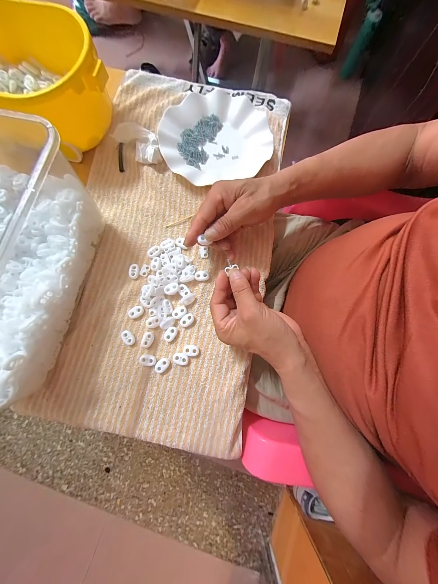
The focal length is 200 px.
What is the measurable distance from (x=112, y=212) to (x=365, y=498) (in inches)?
19.07

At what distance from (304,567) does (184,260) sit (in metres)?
0.813

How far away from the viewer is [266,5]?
44.9 cm

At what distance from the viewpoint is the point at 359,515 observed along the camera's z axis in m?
0.206

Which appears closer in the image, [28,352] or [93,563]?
[28,352]

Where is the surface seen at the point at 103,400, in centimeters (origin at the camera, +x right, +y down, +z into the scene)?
(-15.7, 14.8, 27.9)

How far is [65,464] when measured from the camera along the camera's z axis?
0.713 m

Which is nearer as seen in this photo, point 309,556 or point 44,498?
point 309,556

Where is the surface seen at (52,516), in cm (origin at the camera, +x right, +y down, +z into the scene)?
(-87.3, 118.0, 107.4)

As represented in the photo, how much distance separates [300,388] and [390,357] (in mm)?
91

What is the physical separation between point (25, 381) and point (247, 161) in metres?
0.437

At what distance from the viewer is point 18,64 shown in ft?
1.075

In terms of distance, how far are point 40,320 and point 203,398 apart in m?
0.220

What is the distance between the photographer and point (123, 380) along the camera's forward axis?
0.934 feet

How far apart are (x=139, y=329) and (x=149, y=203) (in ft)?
0.661

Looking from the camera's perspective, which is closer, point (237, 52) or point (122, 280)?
point (122, 280)

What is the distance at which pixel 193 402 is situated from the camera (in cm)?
28.1

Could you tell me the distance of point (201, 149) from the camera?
0.351 meters

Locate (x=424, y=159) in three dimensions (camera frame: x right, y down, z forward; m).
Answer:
(0.275, -0.178, 0.274)

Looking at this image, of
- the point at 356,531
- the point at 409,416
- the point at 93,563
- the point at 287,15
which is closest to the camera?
the point at 409,416

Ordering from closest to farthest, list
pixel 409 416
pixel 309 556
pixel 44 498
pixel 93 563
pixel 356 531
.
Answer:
pixel 409 416 < pixel 356 531 < pixel 309 556 < pixel 93 563 < pixel 44 498

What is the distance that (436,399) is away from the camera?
16.2 centimetres

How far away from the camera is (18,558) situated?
0.899 m
